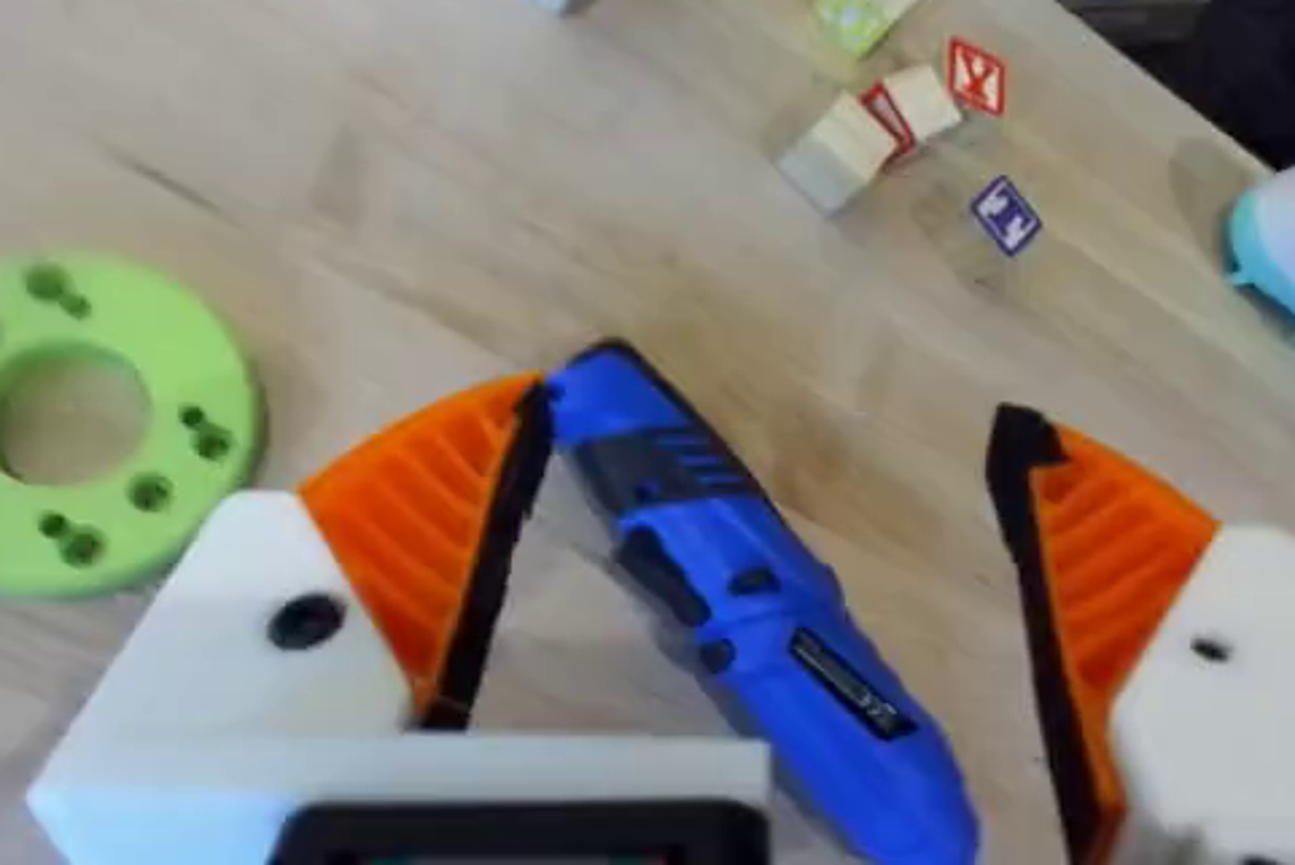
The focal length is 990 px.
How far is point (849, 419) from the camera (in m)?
0.38
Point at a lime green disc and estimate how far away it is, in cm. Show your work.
Pixel: (22, 540)
Edges: (70, 254), (70, 596)
Apparent span = 596 - 254 = 342 px
True span ~ 8.9 cm
Distance = focal length * true span / apparent span = 990 * 8.9 / 342 = 25.8 cm
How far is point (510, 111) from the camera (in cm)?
35.2
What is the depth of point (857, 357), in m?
0.39
